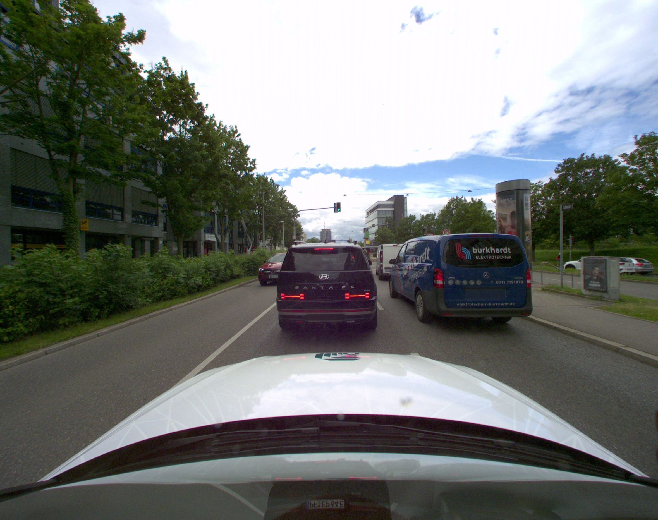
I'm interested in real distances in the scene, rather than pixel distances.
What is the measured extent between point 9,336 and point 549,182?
43.3 m

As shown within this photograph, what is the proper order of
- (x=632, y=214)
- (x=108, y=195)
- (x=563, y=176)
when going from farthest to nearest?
(x=563, y=176) → (x=632, y=214) → (x=108, y=195)

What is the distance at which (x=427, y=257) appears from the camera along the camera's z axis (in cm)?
553

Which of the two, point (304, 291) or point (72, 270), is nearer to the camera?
point (304, 291)

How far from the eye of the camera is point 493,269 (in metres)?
4.94

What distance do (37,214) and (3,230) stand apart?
160cm

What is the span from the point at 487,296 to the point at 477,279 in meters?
0.36

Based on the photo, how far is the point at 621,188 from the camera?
22605 mm

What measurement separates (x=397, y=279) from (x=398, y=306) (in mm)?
802

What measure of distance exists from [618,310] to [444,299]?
15.1 feet

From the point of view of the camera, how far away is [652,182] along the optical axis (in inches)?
815

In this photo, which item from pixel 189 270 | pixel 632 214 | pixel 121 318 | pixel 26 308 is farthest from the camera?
pixel 632 214

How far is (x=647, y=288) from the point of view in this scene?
582 inches

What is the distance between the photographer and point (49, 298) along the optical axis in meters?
5.36

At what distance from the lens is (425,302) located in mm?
5484

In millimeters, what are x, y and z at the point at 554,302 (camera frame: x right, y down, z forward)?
(5928, 1107, 7035)

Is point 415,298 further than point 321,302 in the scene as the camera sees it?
Yes

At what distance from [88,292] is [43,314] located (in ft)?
2.66

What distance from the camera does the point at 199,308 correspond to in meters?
8.21

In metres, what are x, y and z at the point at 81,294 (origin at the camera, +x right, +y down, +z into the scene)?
(-5.33, 0.72, 5.98)

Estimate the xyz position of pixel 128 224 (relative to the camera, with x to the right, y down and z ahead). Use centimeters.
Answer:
(-1493, -266, 2038)

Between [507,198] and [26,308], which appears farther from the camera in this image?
[507,198]

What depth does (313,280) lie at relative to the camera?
4.41m
